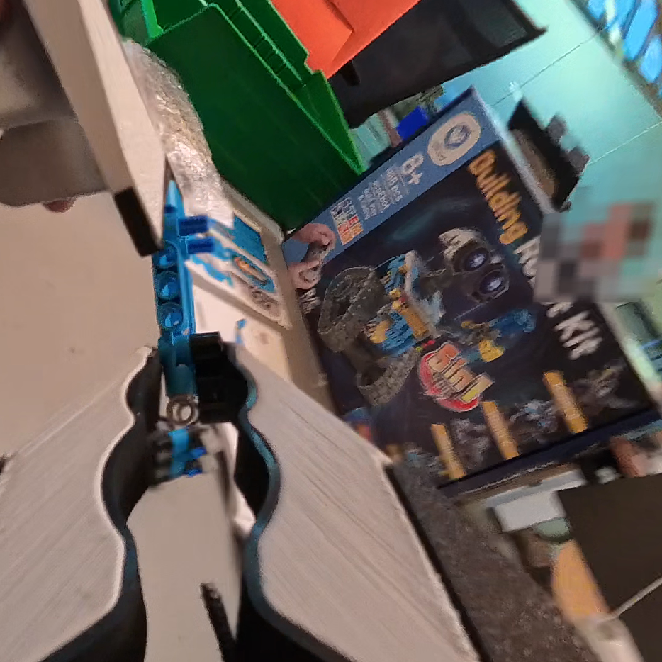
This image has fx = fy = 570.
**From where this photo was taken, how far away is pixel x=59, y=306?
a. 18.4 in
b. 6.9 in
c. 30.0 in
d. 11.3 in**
d. 11.3 in

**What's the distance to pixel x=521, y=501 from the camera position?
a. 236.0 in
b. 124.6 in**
b. 124.6 in

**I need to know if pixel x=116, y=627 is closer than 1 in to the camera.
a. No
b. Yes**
a. No

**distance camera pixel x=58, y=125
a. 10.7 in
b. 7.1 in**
b. 7.1 in

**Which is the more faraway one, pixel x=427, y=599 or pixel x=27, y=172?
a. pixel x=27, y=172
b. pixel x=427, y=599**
a. pixel x=27, y=172

